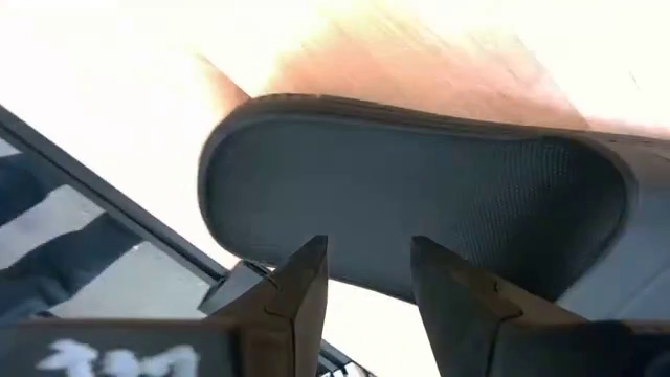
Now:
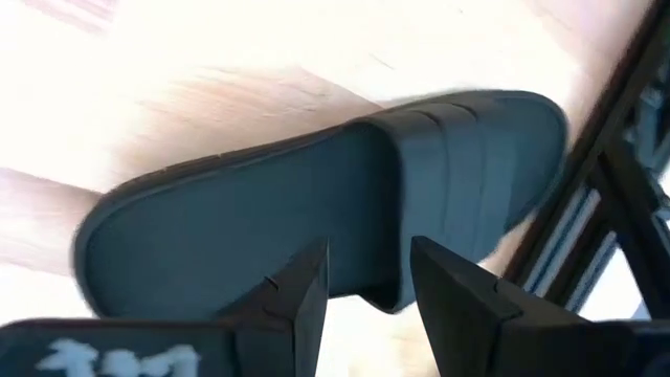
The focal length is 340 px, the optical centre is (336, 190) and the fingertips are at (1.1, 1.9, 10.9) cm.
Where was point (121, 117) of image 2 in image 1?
[303, 24]
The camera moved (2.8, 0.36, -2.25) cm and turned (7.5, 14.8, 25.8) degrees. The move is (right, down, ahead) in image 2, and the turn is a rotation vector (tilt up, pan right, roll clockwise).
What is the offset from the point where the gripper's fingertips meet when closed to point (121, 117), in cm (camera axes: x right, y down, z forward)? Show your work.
In image 1: (303, 24)
Lens distortion: small
Corrected for the turn = (303, 24) rotated by (-7.5, -14.8, -25.8) degrees = (153, 115)
Parallax in x = 153 - 121 = 32 px
Pixels from centre = 153 - 336 = -183 px
Depth = (focal length × move right - pixels from centre × move ahead) / parallax = (340 × 2.8 - (-183) × (-2.25)) / 32 = (952 - 411.75) / 32 = 540.25 / 32 = 16.9 cm
Right of the camera = (x - centre x) × depth / focal length = (121 - 336) × 16.9 / 340 = -10.7 cm
Down from the camera = (y - centre y) × depth / focal length = (117 - 190) × 16.9 / 340 = -3.6 cm
Offset = (right, down, depth) - fingertips = (-10.7, -3.6, 16.9) - (1.1, 1.9, 10.9) = (-11.8, -5.5, 6.0) cm
Between the fingers? no
